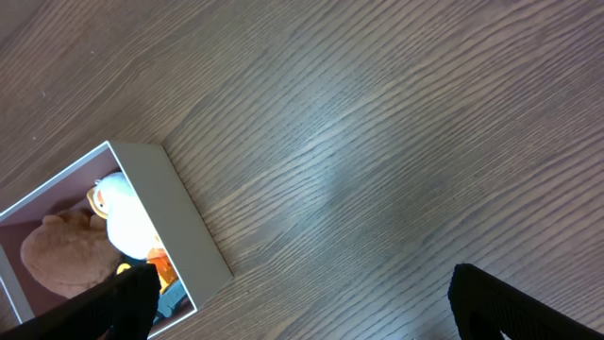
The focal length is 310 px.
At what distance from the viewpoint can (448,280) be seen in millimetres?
333

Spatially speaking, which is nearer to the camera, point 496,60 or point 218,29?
point 496,60

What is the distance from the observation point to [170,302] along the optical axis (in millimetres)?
337

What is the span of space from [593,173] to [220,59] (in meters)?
0.424

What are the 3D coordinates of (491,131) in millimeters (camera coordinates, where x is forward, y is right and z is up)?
(324, 204, 39)

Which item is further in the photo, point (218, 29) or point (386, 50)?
point (218, 29)

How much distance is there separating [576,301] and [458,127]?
0.699 feet

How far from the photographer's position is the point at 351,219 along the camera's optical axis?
351mm

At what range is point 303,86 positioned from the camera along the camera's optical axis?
359 mm

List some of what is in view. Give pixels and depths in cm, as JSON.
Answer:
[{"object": "wood table", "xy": [378, 123], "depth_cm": 34.4}, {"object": "white duck-ish toy", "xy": [127, 227], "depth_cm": 32.3}, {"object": "brown plush", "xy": [61, 255], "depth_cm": 32.6}, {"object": "container", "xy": [184, 227], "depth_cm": 34.4}]

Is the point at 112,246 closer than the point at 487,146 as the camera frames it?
No

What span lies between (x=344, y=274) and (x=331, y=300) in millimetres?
35

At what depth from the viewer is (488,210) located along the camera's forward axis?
0.325 meters

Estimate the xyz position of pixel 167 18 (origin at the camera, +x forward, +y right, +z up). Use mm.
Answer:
(389, -169, 192)

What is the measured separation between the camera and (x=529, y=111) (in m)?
0.317

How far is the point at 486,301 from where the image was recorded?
0.248 ft

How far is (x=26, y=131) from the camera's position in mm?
428

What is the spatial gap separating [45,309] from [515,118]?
561 mm
